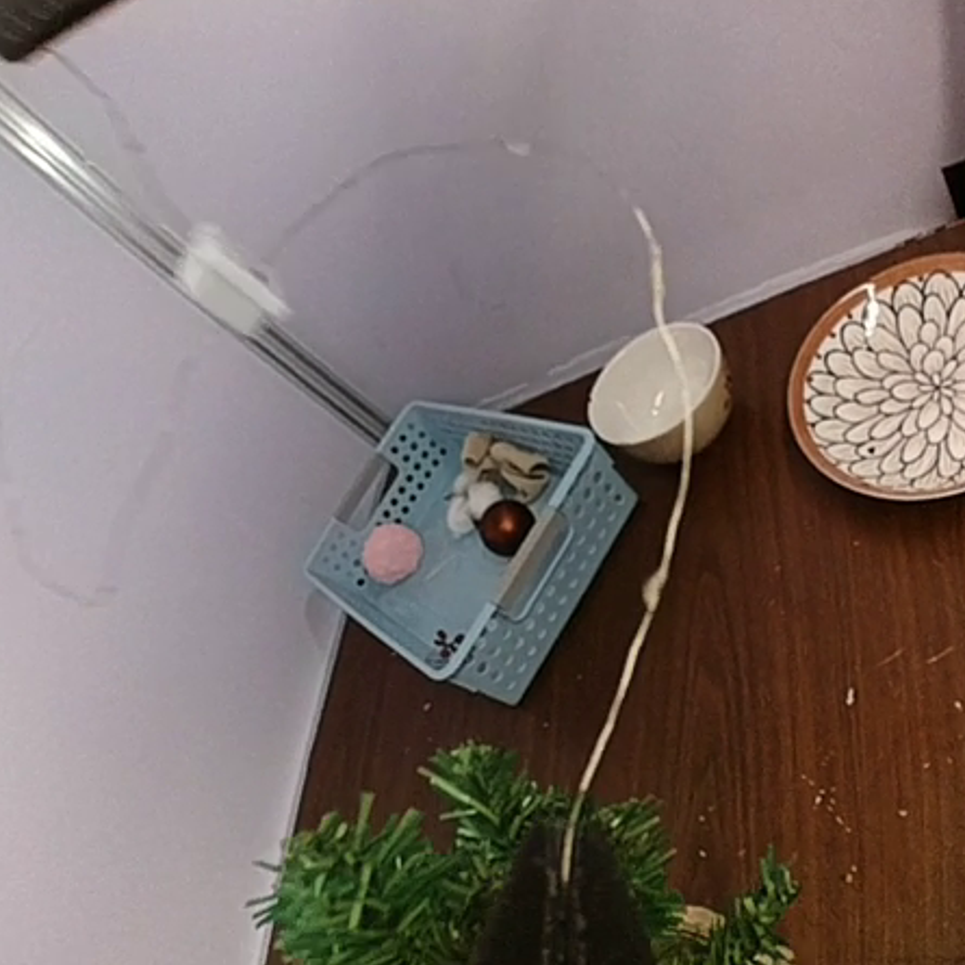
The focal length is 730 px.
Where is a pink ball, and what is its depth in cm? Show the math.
Pixel: (391, 554)
Edge pixels: (392, 525), (392, 584)
Size in pixels = 584 - 525 = 59 px
Real size ≈ 5.8 cm
Depth = focal length × real size / size in pixels = 730 × 5.8 / 59 = 71.8 cm
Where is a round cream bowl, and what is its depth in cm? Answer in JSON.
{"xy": [636, 369], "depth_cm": 59.3}
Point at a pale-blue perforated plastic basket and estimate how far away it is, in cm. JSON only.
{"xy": [497, 619], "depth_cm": 49.6}
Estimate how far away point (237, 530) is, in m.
0.716
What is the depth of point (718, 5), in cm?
47.3
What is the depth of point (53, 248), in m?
0.608
